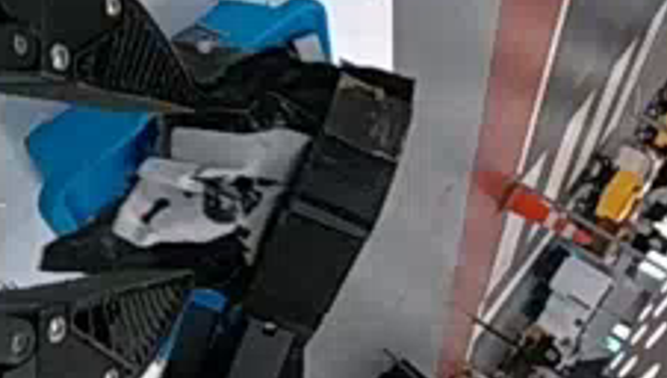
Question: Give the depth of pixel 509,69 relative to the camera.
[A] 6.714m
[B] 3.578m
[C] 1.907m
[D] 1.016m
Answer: B

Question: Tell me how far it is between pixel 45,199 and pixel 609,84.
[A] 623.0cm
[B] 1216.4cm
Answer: A

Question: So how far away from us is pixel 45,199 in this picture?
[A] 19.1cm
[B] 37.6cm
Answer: B

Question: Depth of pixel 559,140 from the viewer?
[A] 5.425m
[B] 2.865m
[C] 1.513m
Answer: A

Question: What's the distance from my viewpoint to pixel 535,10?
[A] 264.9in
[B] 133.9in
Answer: B

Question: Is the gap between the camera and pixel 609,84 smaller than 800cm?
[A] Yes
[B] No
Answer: A

